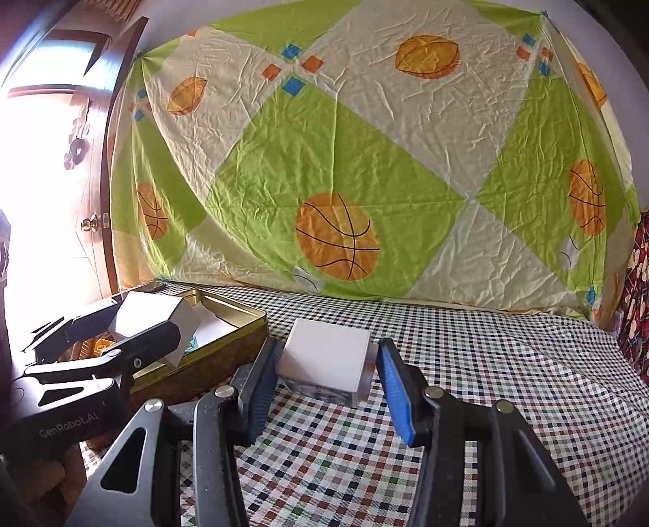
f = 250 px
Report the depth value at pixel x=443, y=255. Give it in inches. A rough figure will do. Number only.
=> 16
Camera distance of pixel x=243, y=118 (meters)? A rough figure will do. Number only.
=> 0.41
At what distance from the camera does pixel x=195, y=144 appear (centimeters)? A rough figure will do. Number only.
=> 45
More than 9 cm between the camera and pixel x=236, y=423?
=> No
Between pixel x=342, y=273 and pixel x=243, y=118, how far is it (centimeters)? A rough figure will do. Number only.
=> 38
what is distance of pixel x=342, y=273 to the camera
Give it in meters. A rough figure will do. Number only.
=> 0.46
